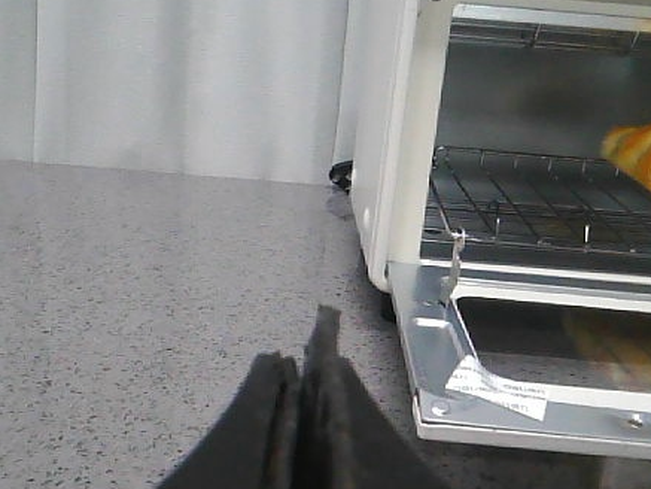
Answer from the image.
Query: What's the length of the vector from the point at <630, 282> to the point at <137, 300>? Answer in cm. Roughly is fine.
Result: 29
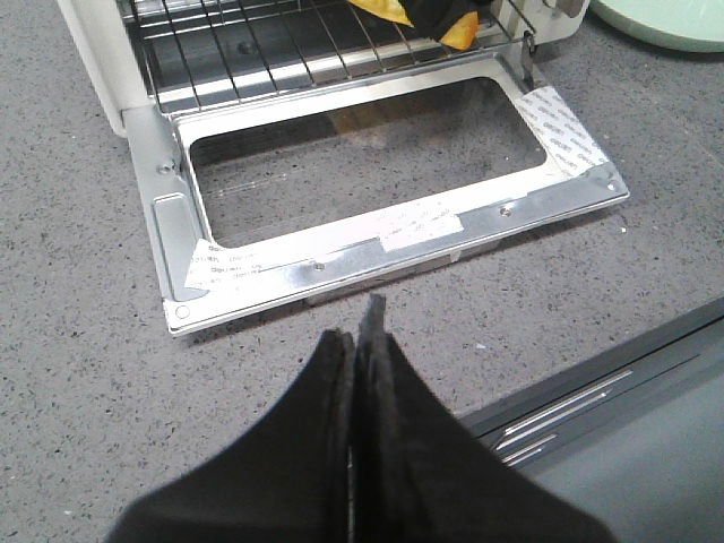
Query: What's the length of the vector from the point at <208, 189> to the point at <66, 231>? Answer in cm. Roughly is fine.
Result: 9
